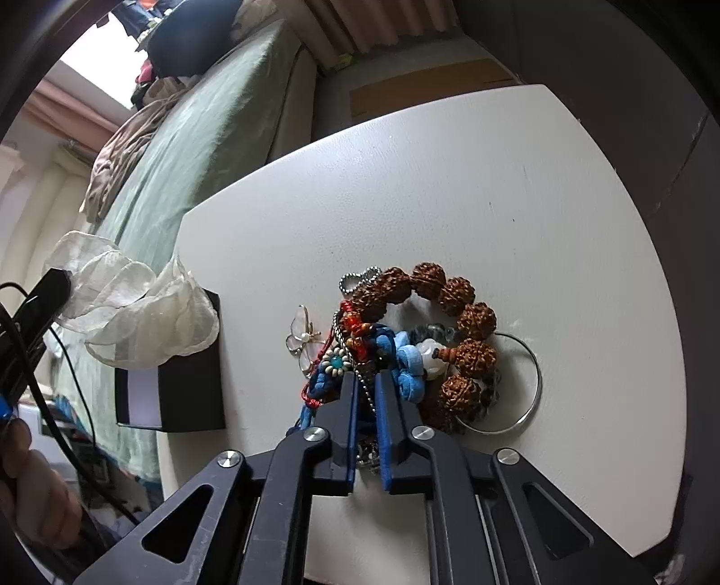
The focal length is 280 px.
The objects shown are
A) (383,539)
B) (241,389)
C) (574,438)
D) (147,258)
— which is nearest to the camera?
(574,438)

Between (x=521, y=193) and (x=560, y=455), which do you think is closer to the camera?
(x=560, y=455)

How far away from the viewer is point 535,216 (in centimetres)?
13.6

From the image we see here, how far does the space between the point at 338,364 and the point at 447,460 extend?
66mm

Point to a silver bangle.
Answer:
[531, 392]

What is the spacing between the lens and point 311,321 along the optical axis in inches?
7.05

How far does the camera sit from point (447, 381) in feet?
0.374

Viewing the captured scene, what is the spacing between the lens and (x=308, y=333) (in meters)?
0.177

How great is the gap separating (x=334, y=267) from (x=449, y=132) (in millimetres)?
140

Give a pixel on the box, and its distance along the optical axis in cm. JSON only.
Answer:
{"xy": [189, 396], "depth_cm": 16.6}

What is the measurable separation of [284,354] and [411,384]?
10.4cm

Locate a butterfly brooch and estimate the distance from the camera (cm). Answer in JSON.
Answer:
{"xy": [304, 338], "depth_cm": 17.8}

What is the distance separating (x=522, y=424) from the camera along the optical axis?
4.51 inches

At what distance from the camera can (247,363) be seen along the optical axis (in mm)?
192

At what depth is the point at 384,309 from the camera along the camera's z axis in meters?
0.134

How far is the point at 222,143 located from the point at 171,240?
229mm

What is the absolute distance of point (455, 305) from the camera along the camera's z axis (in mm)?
129

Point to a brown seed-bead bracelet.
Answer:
[455, 324]

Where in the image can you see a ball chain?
(360, 279)

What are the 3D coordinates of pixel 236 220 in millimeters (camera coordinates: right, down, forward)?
(-126, -89, 245)

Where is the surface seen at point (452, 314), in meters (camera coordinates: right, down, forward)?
(0.043, 0.002, 0.132)

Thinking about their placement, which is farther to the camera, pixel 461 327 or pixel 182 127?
pixel 182 127

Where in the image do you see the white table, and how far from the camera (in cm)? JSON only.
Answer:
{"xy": [450, 189], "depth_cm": 16.3}
